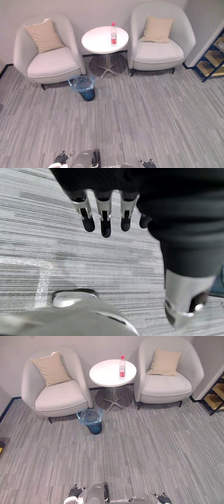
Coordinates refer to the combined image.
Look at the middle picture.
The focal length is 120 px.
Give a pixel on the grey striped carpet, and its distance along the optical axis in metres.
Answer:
[33,235], 0.547 metres

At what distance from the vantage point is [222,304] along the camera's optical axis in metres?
0.887

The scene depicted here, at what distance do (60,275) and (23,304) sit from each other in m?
0.164

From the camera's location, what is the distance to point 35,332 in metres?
0.128

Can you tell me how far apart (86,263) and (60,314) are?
444mm

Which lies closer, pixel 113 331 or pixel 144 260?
pixel 113 331

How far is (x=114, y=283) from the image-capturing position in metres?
0.621

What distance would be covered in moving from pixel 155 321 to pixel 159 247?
1.415ft

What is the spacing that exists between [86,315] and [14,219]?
0.573m

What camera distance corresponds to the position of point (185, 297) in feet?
0.242

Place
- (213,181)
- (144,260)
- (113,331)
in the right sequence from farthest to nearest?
(144,260)
(113,331)
(213,181)

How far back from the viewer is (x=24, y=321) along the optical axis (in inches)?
5.91

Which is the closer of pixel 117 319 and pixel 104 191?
pixel 104 191

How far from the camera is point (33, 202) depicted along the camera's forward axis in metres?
0.576

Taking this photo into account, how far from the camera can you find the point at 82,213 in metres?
0.150

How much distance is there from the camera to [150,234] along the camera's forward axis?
0.063 metres

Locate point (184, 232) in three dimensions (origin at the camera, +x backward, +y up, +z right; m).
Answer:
(-0.051, 0.008, 0.031)

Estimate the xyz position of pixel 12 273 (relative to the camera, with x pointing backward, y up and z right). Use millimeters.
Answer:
(-499, -83, -382)
